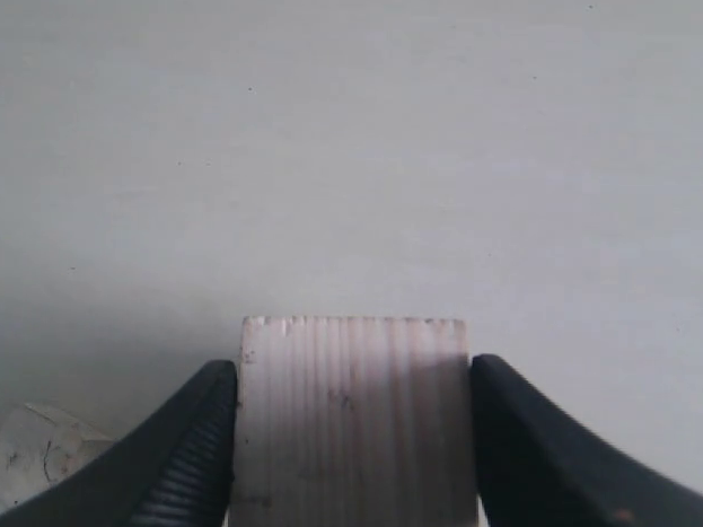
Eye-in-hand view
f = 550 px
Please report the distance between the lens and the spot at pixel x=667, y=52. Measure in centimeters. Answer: Looks like 37.7 cm.
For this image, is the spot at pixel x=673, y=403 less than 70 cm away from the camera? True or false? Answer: True.
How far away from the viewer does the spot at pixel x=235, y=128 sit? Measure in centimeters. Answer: It's 36.5 cm away.
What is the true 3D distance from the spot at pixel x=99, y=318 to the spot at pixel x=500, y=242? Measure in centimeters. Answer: I'd say 23.9 cm.
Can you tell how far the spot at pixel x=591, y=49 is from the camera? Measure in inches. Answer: Around 14.9 in.
